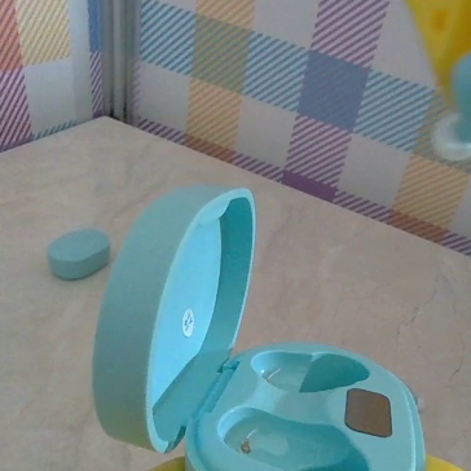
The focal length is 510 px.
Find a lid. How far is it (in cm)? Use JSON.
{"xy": [149, 399], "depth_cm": 6.6}
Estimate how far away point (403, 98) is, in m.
0.676
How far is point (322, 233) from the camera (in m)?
0.630
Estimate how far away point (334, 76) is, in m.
0.692
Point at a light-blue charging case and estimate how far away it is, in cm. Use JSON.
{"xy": [304, 438], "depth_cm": 8.6}
